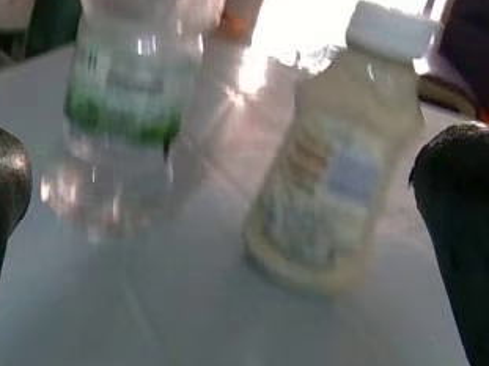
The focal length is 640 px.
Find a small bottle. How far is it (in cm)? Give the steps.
Position in the image: (330, 164)
Edge pixels: (291, 284), (395, 11)
Apparent size = √((395 - 291)² + (284 - 11)²) = 292 px
Actual size ≈ 12.5 cm
Depth = focal length × actual size / apparent size = 640 × 12.5 / 292 = 27.4 cm
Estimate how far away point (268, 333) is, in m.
0.250
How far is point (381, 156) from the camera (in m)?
0.255
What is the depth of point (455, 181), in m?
0.091
